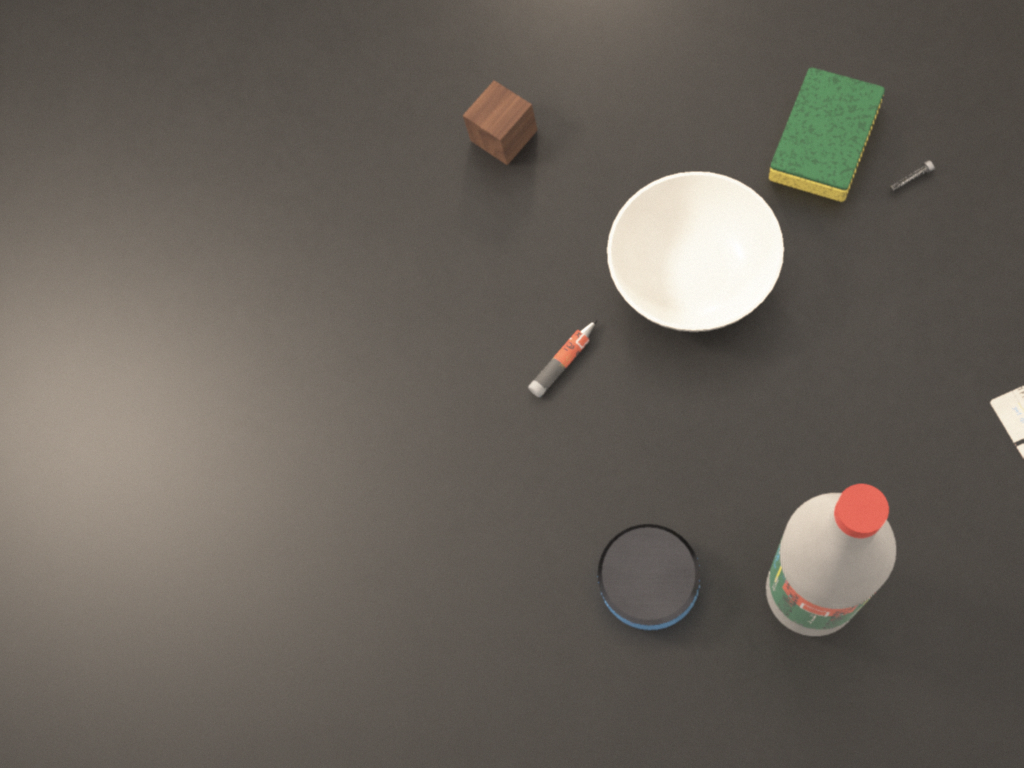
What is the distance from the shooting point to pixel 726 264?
110.5 cm

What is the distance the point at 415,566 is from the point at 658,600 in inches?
8.62

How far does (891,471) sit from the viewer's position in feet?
3.368

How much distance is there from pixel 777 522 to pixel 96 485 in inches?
24.67

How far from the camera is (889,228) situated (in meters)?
1.100

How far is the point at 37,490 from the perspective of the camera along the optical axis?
3.702 ft

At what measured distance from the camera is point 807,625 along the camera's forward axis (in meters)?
0.943

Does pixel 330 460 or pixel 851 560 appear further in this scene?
pixel 330 460

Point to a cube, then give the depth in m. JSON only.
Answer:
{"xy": [500, 122], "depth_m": 1.137}

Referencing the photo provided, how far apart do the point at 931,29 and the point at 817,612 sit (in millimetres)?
615

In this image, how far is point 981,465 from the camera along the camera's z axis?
1018 mm

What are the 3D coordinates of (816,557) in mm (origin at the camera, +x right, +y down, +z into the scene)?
(203, 116, 797)

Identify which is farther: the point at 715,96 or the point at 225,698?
the point at 715,96

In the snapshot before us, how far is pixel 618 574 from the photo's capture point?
39.13 inches

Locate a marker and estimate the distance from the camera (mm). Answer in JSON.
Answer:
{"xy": [561, 360], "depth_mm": 1085}

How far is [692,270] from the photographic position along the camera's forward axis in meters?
1.108

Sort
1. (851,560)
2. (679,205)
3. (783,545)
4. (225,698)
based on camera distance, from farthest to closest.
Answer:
(679,205) → (225,698) → (783,545) → (851,560)

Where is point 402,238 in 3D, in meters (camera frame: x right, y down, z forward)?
(-0.107, -0.142, 1.164)

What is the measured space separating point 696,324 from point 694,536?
0.622ft
